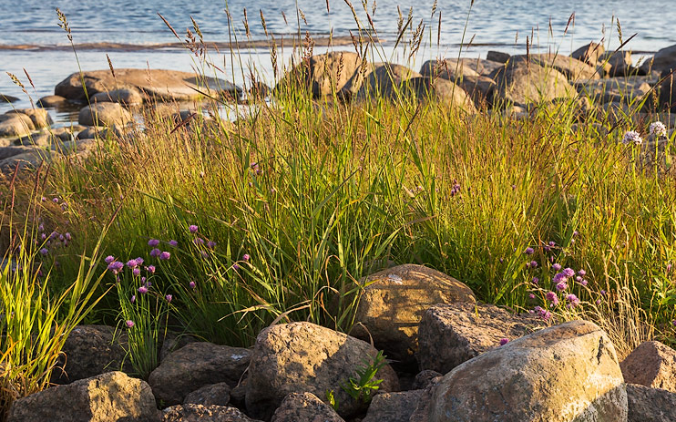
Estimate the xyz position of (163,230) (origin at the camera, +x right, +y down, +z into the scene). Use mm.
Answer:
(-878, 92, 4375)

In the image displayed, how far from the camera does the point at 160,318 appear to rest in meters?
4.14

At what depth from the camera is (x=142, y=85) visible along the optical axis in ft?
58.2

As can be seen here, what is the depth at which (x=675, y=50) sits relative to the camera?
1507cm

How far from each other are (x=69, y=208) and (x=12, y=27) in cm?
3912

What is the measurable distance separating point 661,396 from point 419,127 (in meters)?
2.42

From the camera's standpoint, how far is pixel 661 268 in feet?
13.0

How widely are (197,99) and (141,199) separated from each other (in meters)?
1.26

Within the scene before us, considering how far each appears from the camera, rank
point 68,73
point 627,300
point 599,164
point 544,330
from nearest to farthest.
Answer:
point 544,330 → point 627,300 → point 599,164 → point 68,73

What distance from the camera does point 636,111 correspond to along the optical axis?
598cm

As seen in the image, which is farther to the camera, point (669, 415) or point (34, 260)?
point (34, 260)

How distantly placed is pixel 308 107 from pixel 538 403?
243 centimetres

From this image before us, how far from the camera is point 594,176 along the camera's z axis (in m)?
4.61

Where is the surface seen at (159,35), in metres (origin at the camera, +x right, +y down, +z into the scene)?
(-7.68, -7.63, 36.88)

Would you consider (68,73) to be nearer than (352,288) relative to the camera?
No

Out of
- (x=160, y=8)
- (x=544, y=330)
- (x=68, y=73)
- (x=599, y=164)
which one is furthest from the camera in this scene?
(x=160, y=8)

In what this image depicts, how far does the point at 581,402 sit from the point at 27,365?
2.11 m

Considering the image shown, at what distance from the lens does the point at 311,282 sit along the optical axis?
3.87m

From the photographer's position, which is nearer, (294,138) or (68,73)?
(294,138)

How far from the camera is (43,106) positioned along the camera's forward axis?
17836mm

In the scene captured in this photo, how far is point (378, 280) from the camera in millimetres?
3803

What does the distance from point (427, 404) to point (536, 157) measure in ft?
6.40

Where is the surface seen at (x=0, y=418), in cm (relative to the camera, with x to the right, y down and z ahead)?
(-131, 80, 346)
